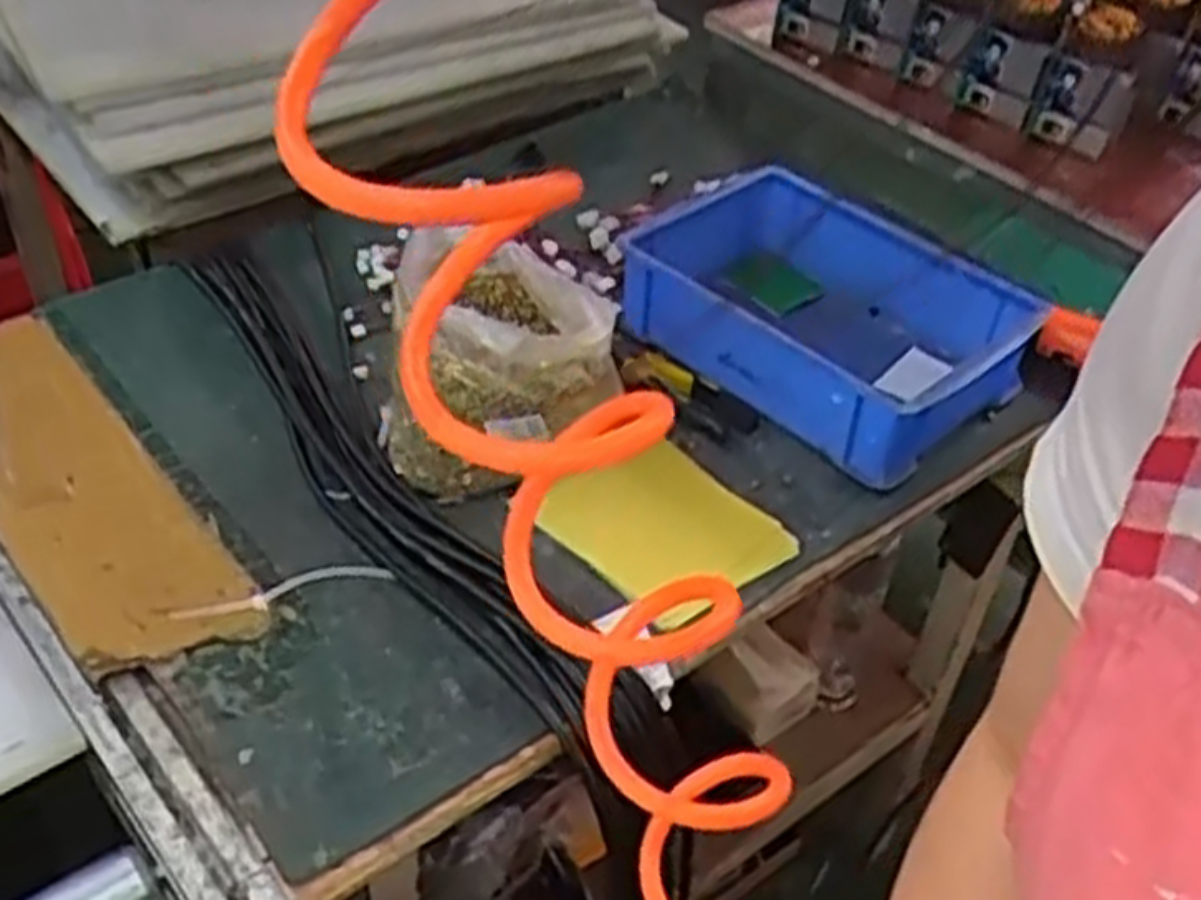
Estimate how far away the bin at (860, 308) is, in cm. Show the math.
Edge pixels: (636, 227), (993, 408)
Real size ≈ 33.7 cm
Apparent size = √((993 − 636)² + (408 − 227)²) = 400 px
Focal length ≈ 1280 px
Depth = focal length × real size / apparent size = 1280 × 33.7 / 400 = 107.8 cm
